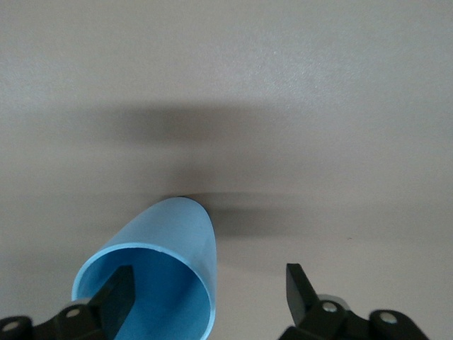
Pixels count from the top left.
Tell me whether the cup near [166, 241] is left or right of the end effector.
left
